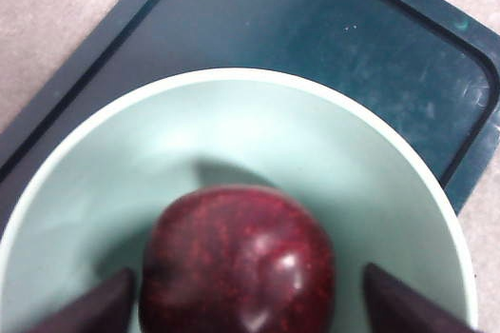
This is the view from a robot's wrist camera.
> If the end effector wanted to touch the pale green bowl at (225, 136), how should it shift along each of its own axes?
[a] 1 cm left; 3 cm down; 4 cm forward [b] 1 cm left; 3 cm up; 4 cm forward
b
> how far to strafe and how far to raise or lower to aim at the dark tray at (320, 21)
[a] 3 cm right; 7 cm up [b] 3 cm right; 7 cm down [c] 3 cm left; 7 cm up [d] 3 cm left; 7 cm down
a
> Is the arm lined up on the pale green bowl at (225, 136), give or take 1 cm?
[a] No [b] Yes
a
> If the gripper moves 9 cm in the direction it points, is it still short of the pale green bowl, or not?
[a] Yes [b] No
b
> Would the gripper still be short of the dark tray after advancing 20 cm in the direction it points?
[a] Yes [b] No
b
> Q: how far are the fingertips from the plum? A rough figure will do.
2 cm
